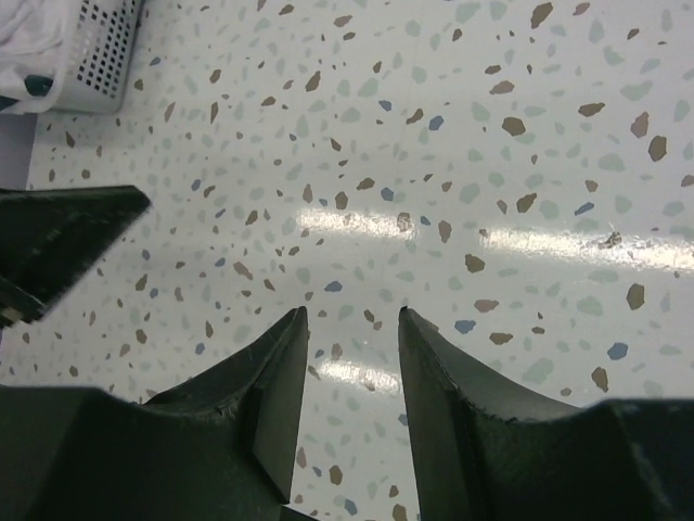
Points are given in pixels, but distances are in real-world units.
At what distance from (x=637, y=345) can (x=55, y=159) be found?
76.3cm

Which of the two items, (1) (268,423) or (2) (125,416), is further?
(1) (268,423)

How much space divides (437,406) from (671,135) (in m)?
0.37

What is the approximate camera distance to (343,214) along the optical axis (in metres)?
0.44

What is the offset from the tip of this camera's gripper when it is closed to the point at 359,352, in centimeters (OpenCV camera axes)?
(0.5, 6.6, 27.2)

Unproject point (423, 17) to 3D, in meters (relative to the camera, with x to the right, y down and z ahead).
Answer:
(0.067, -0.247, 0.419)

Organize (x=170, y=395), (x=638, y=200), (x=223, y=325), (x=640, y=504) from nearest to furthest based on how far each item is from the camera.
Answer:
(x=640, y=504) → (x=170, y=395) → (x=638, y=200) → (x=223, y=325)

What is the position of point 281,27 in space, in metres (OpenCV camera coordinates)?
(-0.085, -0.274, 0.484)

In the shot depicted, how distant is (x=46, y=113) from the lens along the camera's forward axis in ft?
2.11

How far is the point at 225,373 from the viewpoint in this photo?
0.09 meters

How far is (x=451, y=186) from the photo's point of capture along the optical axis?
39.7 cm

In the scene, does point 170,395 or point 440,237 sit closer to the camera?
point 170,395

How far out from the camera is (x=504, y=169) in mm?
380

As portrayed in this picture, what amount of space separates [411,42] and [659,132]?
0.24 m

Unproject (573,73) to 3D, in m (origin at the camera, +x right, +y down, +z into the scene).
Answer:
(0.187, -0.167, 0.363)

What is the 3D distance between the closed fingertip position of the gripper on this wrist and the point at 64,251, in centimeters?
17.8

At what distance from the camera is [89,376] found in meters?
0.57

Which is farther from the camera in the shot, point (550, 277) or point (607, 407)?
point (550, 277)

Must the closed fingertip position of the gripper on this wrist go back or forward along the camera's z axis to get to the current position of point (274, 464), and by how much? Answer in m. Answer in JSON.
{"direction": "back", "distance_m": 0.058}

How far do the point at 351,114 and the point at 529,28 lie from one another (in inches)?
7.13

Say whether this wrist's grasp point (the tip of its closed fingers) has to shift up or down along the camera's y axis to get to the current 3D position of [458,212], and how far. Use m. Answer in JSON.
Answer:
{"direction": "up", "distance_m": 0.068}

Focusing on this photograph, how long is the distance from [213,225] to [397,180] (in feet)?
0.75

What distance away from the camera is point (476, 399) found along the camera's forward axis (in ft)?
0.24

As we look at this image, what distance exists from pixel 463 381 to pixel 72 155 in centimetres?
70.8

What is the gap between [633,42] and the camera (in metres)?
0.35

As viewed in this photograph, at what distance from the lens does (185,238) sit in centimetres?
51.7

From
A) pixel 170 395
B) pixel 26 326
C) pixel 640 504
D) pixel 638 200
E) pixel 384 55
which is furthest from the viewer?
pixel 26 326
